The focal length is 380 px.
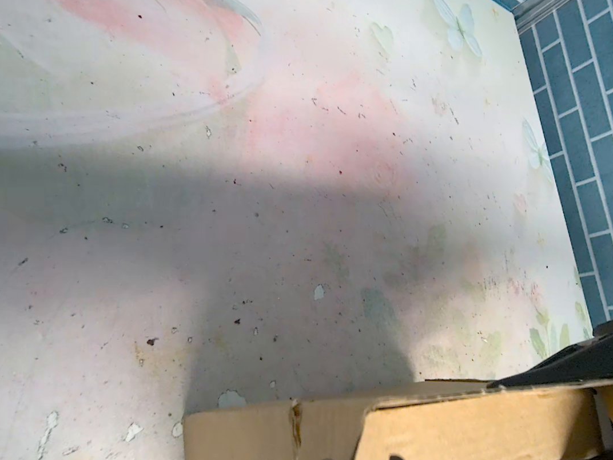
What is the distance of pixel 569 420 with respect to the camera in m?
0.167

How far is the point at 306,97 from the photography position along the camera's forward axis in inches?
13.85

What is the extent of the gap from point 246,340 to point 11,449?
123mm

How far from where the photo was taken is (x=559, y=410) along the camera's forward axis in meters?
0.163

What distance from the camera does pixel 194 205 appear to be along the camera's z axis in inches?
10.70

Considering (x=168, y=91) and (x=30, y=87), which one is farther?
(x=168, y=91)

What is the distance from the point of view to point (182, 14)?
305mm

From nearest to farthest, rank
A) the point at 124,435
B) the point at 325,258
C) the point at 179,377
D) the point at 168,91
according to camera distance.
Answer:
the point at 124,435 < the point at 179,377 < the point at 168,91 < the point at 325,258

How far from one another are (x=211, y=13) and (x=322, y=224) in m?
0.174

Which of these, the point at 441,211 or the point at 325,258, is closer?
the point at 325,258

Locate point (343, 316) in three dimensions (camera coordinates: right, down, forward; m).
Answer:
(0.032, 0.068, 0.315)

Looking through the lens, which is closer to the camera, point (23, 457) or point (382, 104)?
point (23, 457)

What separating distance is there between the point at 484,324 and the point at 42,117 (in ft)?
1.401

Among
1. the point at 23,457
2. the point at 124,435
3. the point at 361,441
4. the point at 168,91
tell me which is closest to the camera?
the point at 361,441

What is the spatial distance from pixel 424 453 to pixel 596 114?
2.444 ft

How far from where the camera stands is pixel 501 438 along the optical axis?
0.140 m

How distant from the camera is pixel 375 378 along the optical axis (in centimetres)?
31.6

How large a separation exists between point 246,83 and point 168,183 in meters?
0.105

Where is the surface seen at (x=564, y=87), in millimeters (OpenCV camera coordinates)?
(485, -248, 674)

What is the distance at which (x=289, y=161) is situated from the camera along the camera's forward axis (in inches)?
12.72

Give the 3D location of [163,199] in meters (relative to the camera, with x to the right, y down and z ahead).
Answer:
(-0.089, -0.017, 0.263)

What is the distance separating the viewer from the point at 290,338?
0.284 metres

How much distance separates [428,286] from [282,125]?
0.667 ft
